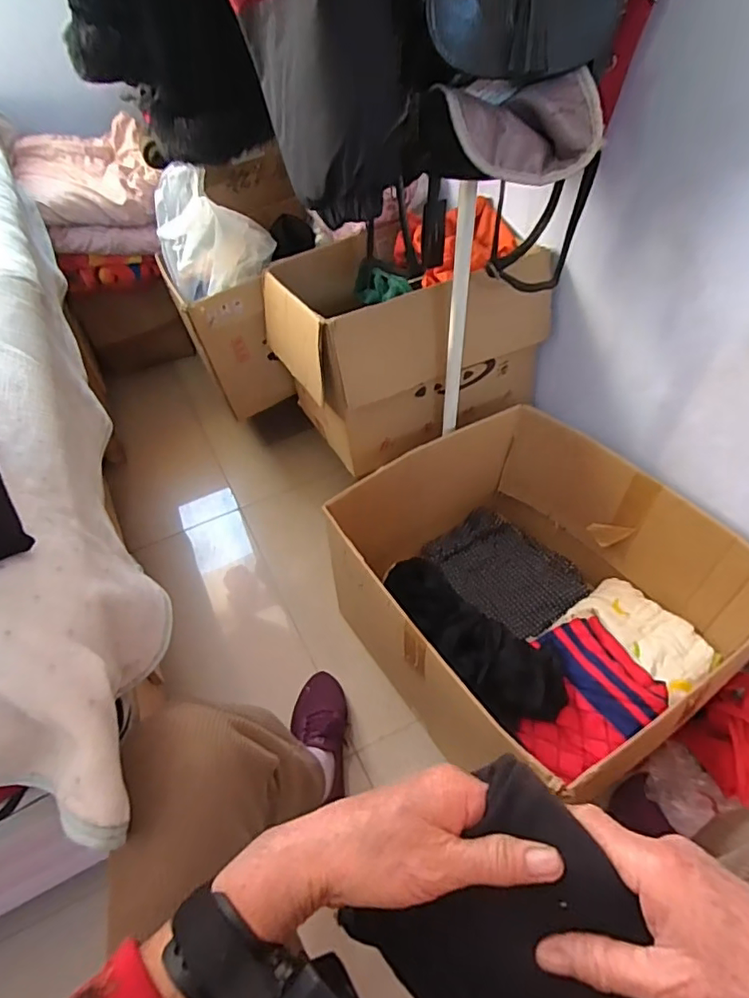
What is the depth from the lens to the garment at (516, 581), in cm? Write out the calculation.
Opposite edges: (446, 532), (564, 614)
Physical size across the line of sight: about 26.9 cm
Size in pixels = sqrt((564 - 446)^2 + (614 - 532)^2) = 144 px
Focal length: about 550 px
Distance from the camera = focal length * physical size / size in pixels = 550 * 26.9 / 144 = 102.7 cm
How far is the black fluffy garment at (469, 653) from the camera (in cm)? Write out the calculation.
Opposite edges: (409, 558), (554, 720)
Physical size across the line of sight: about 32.8 cm
Size in pixels = sqrt((554 - 409)^2 + (720 - 558)^2) = 217 px
Distance from the camera = focal length * physical size / size in pixels = 550 * 32.8 / 217 = 83.1 cm
